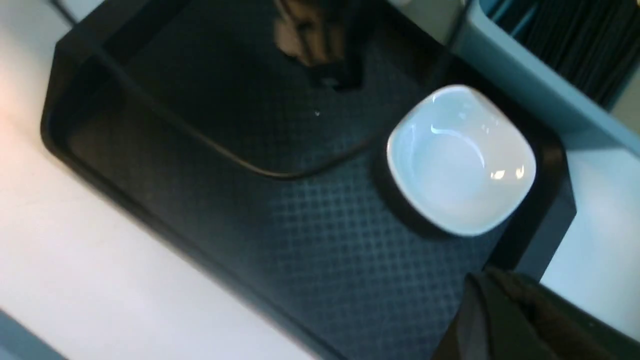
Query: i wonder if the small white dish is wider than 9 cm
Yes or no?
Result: yes
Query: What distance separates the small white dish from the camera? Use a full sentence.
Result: The z-distance from the camera to the small white dish is 43.4 cm.
